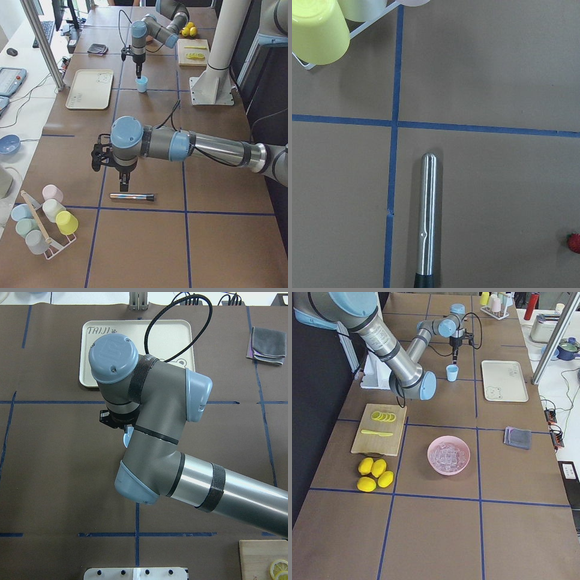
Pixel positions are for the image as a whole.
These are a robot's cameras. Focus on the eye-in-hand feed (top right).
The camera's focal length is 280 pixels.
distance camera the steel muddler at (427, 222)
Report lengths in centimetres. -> 40.6 cm
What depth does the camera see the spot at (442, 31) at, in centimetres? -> 45.3 cm
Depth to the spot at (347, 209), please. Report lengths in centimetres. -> 40.5 cm
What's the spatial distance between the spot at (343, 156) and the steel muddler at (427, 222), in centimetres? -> 15.7 cm
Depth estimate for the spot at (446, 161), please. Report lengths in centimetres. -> 43.4 cm
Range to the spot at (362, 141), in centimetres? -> 41.7 cm
